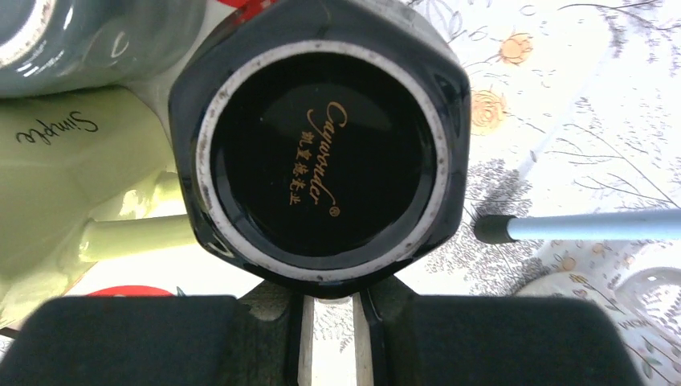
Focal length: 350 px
The real-world distance between point (x=413, y=203) and point (x=510, y=236) is approximately 16.6 cm.
The distance between the lens and point (x=510, y=236) is 20.7 cm.
Of the two, point (x=86, y=56) and point (x=291, y=66), the one nearest the camera is point (x=291, y=66).
Comparing how far point (x=17, y=95) and point (x=316, y=231) are from the camera, the nearer is point (x=316, y=231).
Going straight from point (x=417, y=72) to point (x=86, y=56) covers 10.1 cm.
The distance of point (x=291, y=66) from point (x=17, y=95) is about 9.7 cm.
Point (x=417, y=72) appears at a camera distance of 6.1 cm.
